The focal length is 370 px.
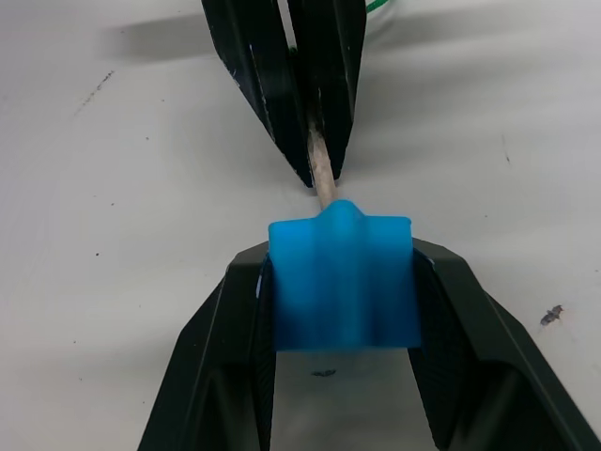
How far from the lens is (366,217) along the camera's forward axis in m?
0.081

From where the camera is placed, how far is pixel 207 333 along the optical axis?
0.063 m

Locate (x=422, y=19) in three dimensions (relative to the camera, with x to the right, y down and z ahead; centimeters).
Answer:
(4.3, -7.1, 12.9)

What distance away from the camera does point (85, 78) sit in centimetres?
12.5

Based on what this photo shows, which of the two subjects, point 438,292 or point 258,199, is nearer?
point 438,292

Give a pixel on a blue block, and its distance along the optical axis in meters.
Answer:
(343, 283), 0.073 meters

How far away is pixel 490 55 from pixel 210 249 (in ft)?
0.364

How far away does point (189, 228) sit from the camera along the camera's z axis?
10.4 centimetres

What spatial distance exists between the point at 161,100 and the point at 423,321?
0.104m

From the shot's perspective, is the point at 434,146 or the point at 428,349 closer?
the point at 428,349

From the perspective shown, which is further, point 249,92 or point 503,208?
point 503,208

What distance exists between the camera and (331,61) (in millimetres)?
80

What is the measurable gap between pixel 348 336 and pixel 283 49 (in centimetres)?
6.1

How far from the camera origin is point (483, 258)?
9.9cm

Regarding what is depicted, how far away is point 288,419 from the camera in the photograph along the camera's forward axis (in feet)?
0.283

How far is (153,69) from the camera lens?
125 millimetres

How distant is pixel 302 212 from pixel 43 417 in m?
0.083

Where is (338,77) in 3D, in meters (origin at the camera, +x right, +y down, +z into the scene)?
(0.009, -0.032, 0.082)
